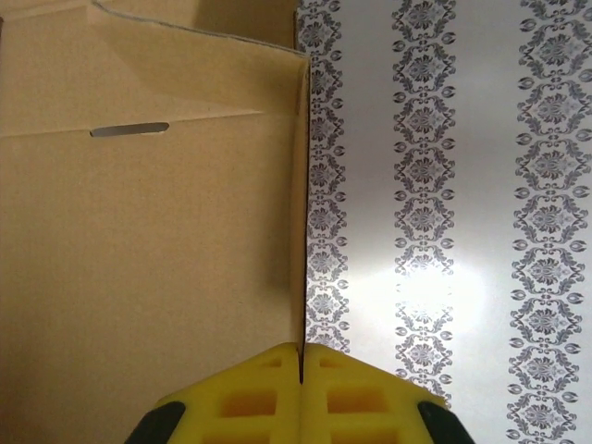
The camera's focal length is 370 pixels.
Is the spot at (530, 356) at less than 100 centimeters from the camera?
Yes
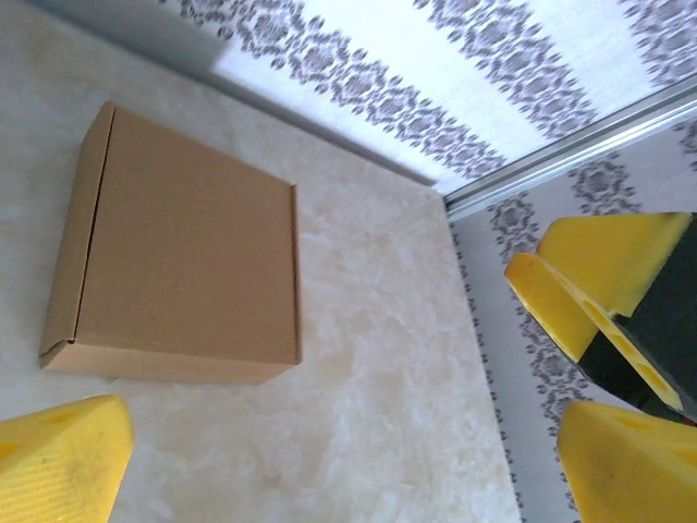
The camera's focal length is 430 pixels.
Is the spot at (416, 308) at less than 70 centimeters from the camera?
Yes
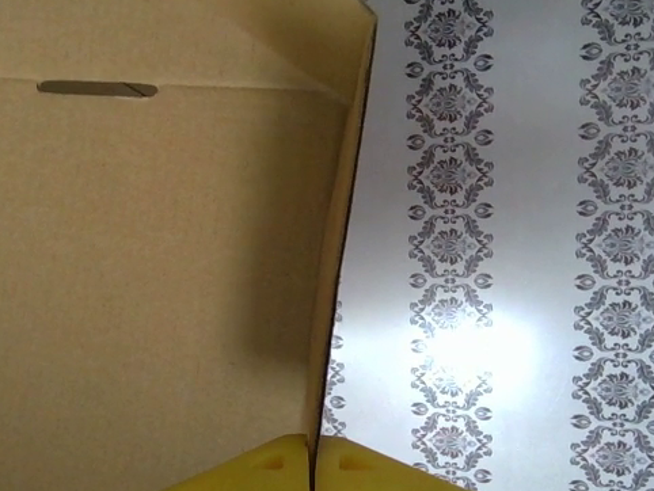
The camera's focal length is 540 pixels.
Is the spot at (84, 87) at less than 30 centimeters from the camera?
Yes
